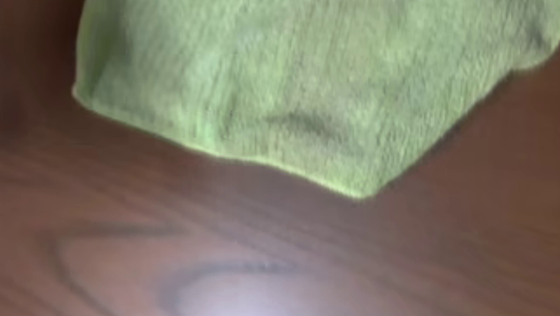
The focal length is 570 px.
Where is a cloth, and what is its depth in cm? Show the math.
Position in the image: (311, 16)
Edge pixels: (79, 41), (559, 41)
Size in the image = 559 − 79 = 480 px
Real size ≈ 30.1 cm
Depth = focal length × real size / size in the image = 570 × 30.1 / 480 = 35.7 cm
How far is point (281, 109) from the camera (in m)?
0.342
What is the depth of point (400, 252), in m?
0.326
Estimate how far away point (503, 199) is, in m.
0.313
